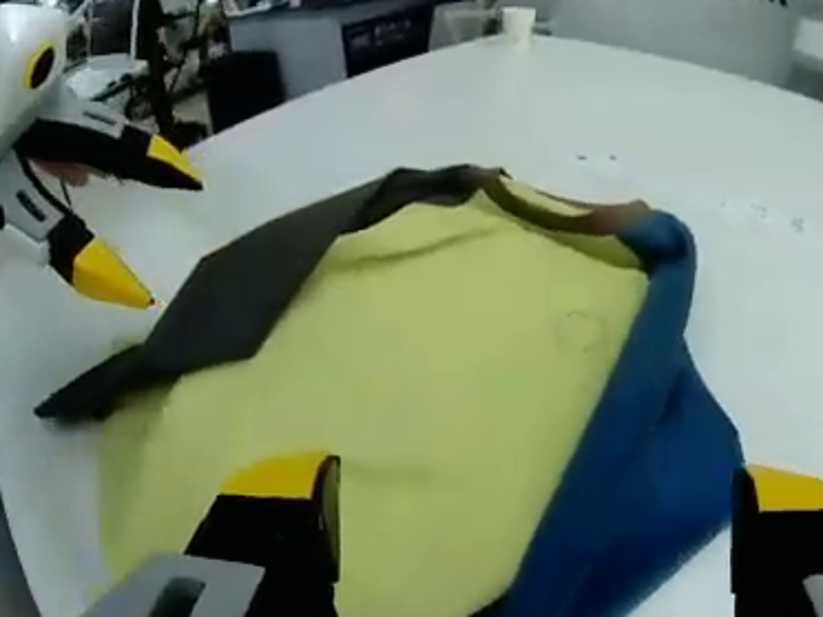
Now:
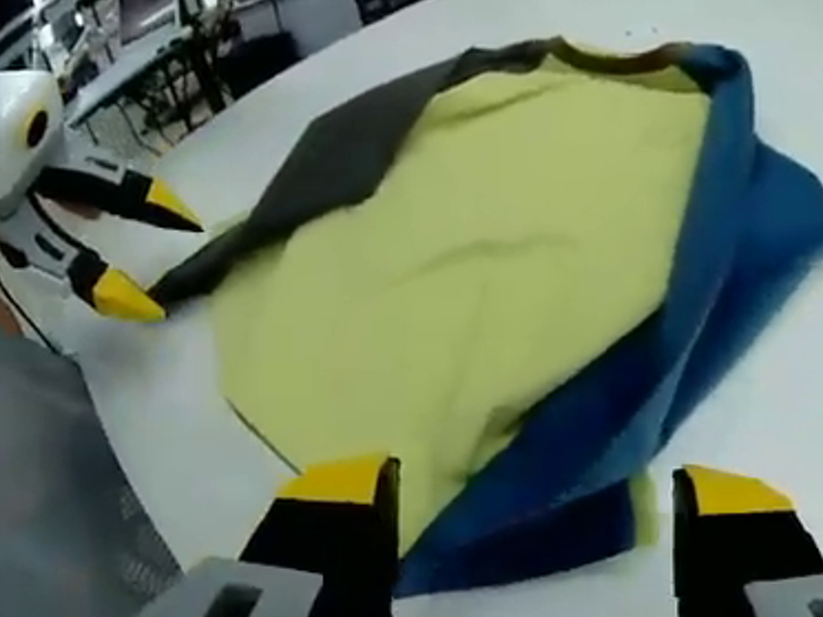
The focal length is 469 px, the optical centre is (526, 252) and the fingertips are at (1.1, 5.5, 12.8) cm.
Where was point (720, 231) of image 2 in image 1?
[603, 499]
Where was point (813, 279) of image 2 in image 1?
[693, 562]
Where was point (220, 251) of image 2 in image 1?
[115, 377]
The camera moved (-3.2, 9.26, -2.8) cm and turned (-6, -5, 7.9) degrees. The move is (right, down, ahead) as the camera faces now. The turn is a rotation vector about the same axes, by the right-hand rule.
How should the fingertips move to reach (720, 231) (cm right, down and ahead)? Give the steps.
Same point in image 1: (603, 499)
Lens distortion: too large to triangulate
Estimated depth: about 19.3 cm
Right of the camera: about 8.5 cm
Down from the camera: about -0.9 cm
From the fingertips = (right, down, depth) - fingertips = (8.5, -0.9, 19.3) - (1.1, 5.5, 12.8) = (7.4, -6.4, 6.5) cm
Would the fingertips close on that exact spot? no
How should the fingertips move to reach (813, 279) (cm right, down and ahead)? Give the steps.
Same point in image 1: (693, 562)
Lens distortion: too large to triangulate
Estimated depth: about 19.9 cm
Right of the camera: about 14.0 cm
Down from the camera: about 1.4 cm
From the fingertips = (right, down, depth) - fingertips = (14.0, 1.4, 19.9) - (1.1, 5.5, 12.8) = (12.9, -4.1, 7.1) cm
Would the fingertips close on that exact spot? no
